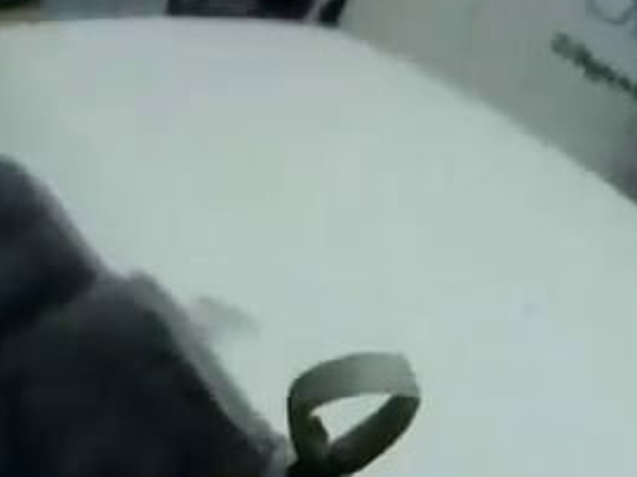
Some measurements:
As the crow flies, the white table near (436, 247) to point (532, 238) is 14 cm.
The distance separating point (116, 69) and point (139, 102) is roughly 10 cm.
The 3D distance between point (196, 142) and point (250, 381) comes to 24 cm.
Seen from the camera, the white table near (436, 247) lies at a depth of 38 cm.
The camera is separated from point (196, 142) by 40 cm.
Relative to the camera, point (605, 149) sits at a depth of 216 cm.
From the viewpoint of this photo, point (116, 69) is 49 cm away.
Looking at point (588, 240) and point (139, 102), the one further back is point (588, 240).
